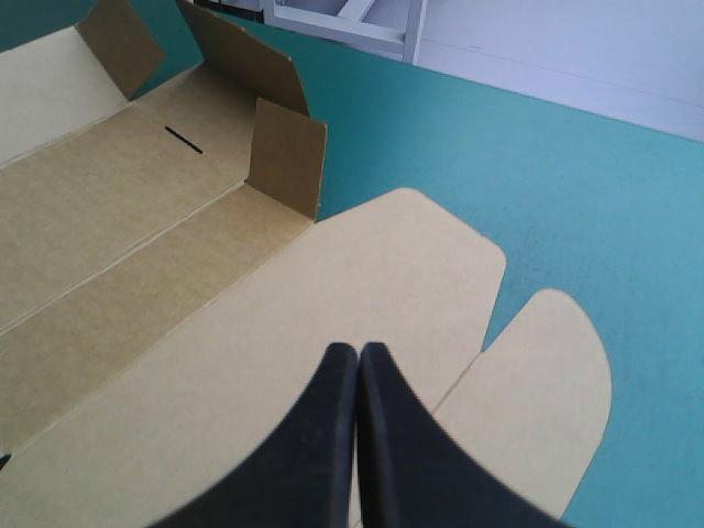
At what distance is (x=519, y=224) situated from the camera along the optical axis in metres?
0.526

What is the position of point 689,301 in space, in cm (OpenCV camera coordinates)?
(29.5, 5.5, 47.8)

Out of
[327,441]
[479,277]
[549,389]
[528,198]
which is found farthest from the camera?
[528,198]

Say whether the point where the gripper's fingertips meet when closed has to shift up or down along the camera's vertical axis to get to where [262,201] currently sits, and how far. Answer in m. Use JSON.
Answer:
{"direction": "up", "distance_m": 0.067}

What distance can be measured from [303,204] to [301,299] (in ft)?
0.331

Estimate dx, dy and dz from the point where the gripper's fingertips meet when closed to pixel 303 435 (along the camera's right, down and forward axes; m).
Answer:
(-0.008, -0.003, -0.041)

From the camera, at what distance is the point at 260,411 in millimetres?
379

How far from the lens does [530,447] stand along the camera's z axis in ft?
1.243

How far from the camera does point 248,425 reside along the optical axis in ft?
1.220

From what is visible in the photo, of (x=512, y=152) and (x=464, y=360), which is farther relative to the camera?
(x=512, y=152)

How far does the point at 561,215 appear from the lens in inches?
21.29

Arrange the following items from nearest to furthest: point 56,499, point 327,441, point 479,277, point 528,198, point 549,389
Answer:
point 327,441 < point 56,499 < point 549,389 < point 479,277 < point 528,198

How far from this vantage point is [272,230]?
0.496 m

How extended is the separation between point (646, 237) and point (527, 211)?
0.113 m

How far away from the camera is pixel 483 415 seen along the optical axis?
39.1 cm

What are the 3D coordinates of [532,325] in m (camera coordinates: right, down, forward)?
(0.150, 0.071, 0.448)

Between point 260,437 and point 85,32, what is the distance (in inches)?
18.82

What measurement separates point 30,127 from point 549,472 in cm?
56.0

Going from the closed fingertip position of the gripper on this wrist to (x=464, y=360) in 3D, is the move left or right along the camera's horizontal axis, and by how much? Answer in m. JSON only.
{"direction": "right", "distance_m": 0.087}

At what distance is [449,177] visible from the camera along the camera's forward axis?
566mm

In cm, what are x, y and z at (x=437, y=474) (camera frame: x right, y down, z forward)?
(1.1, 3.1, 7.1)

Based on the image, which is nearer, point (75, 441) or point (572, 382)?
point (75, 441)

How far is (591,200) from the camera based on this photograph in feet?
1.831

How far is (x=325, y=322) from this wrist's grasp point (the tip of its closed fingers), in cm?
31.4

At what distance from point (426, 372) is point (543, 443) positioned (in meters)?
0.093

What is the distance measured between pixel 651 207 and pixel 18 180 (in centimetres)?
62.2
